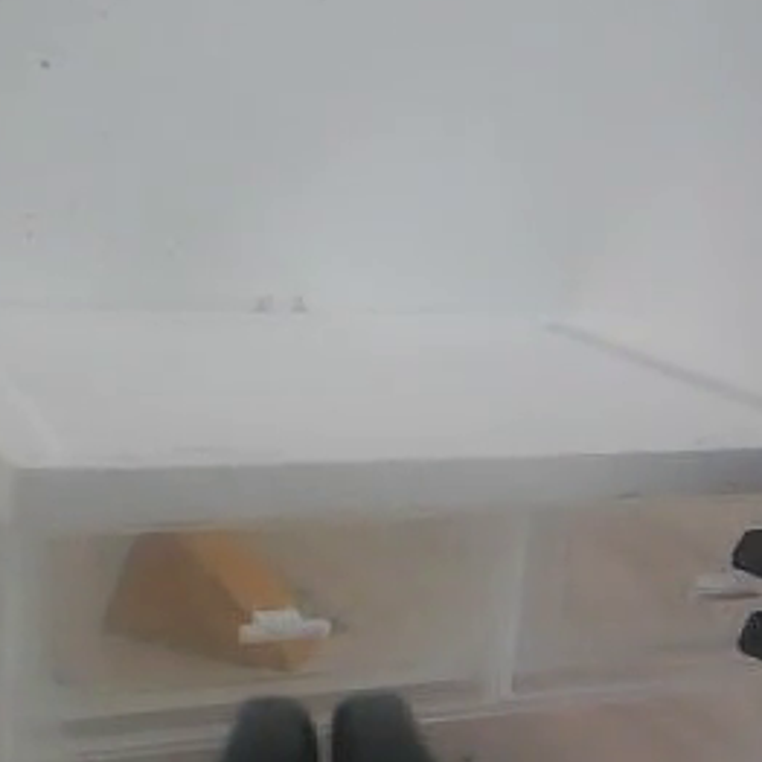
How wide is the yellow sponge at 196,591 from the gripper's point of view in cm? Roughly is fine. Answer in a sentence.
The width across the yellow sponge at 196,591 works out to 4 centimetres.

